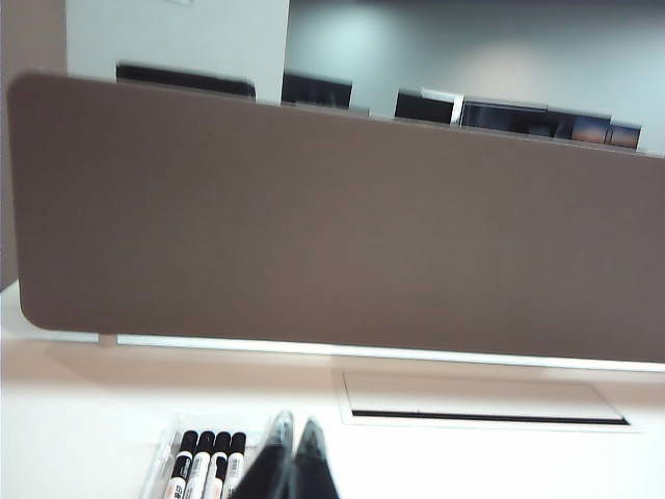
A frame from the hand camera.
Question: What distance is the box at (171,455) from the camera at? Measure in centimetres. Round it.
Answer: about 46 centimetres

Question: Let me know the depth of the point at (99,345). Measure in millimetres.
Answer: about 635 millimetres

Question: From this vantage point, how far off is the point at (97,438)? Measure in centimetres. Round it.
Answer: about 47 centimetres

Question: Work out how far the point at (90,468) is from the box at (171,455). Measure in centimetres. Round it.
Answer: about 7 centimetres

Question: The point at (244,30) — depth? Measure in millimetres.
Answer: about 1540 millimetres

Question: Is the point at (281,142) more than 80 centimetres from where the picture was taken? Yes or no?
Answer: no

